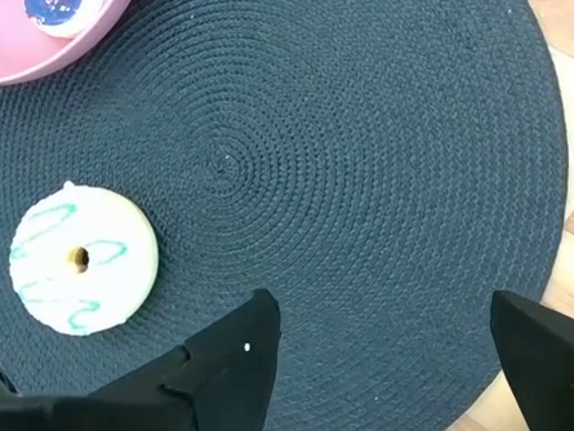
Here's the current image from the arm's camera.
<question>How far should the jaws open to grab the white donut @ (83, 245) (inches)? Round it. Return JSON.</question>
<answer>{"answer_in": 3}</answer>
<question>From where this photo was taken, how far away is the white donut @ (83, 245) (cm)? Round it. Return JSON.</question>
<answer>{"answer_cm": 23}</answer>
